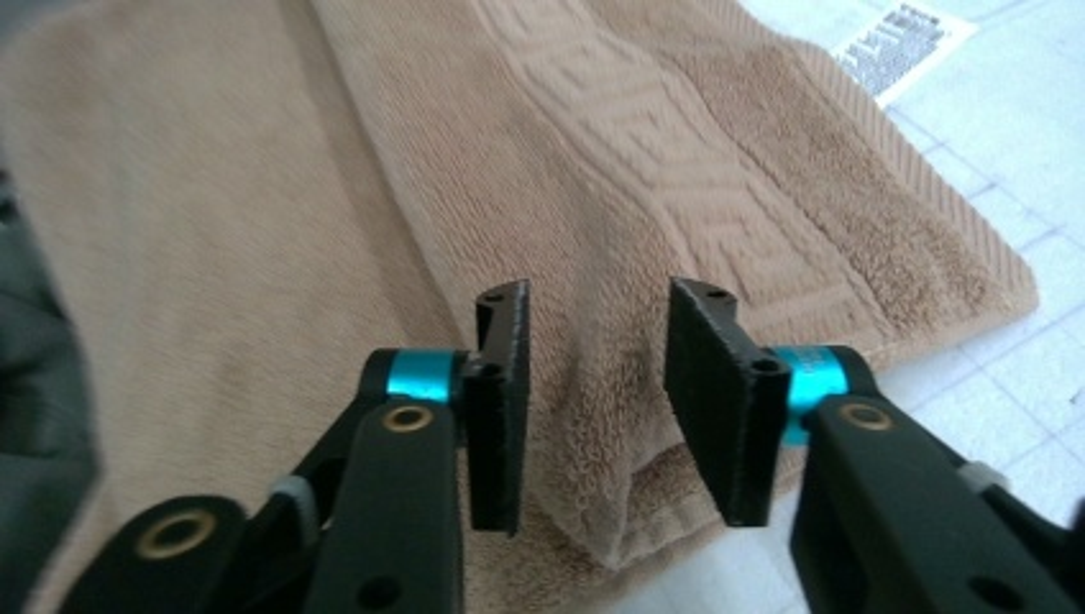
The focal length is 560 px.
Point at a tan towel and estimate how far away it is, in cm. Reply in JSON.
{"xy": [303, 167], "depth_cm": 20.1}
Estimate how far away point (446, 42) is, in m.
0.207
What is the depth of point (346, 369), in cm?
16.0
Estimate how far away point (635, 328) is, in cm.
13.0
